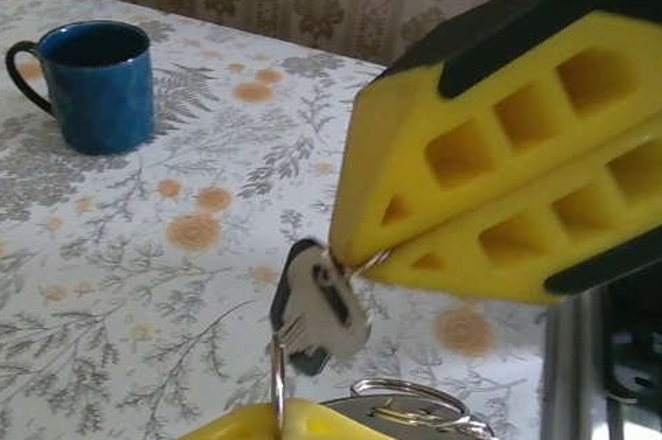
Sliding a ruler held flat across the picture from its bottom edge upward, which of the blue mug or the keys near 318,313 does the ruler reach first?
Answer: the keys
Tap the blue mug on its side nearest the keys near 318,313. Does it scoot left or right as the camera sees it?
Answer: left
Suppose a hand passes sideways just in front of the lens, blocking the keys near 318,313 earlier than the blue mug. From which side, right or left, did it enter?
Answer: right
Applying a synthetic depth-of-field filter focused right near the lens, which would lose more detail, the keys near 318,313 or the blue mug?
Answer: the blue mug
